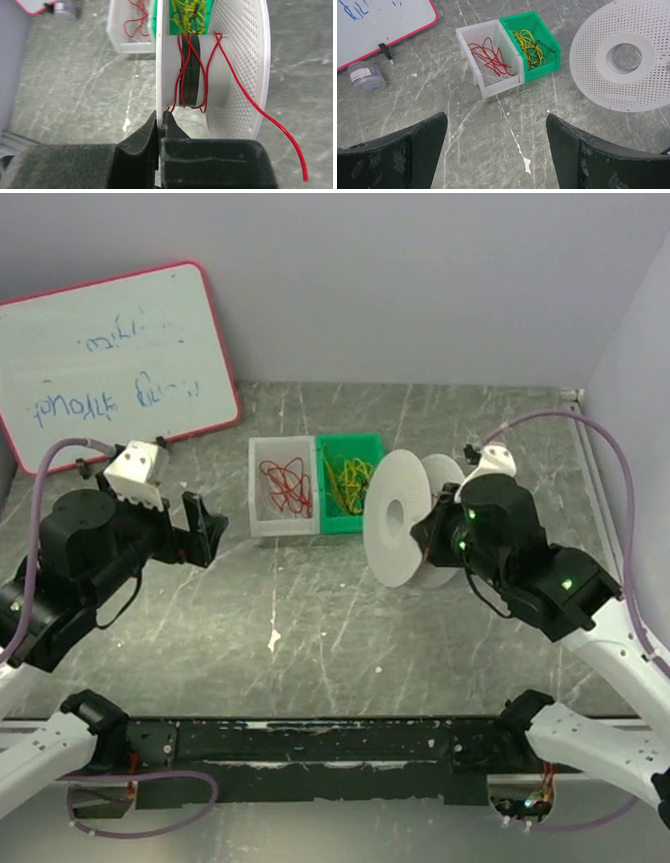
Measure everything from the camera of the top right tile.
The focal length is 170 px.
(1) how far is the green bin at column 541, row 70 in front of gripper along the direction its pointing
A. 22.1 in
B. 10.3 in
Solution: B
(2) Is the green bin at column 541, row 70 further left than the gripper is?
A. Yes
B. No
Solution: B
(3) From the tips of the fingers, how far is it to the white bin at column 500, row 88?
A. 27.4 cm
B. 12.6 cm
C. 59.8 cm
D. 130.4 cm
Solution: A
